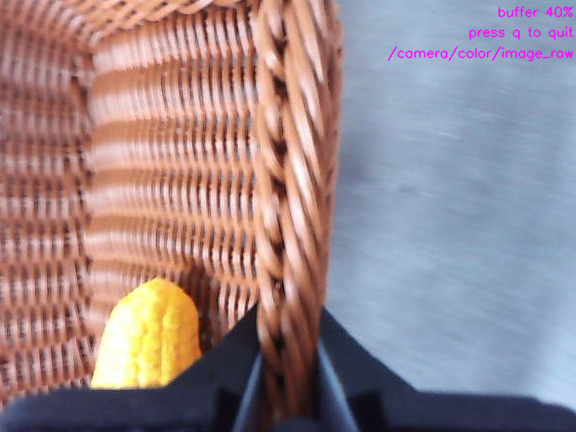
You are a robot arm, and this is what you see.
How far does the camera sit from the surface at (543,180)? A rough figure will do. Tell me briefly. Looks like 7 inches.
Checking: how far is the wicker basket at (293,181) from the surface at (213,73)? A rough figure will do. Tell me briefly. About 4 inches, straight-line.
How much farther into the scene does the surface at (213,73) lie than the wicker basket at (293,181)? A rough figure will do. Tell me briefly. By about 3 inches.
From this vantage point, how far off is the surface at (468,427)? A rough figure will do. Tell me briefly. Close to 2 inches.
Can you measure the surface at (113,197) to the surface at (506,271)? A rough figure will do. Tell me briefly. ~7 inches
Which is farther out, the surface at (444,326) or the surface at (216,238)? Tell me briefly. Farther: the surface at (444,326)
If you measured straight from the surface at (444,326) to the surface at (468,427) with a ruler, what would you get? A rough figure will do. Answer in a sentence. The distance is about 6 inches.
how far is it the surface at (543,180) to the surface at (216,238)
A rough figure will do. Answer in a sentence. I'd say 6 inches.
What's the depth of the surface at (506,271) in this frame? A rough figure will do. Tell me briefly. Somewhere near 8 inches.
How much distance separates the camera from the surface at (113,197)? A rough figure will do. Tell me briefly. Somewhere near 8 inches.
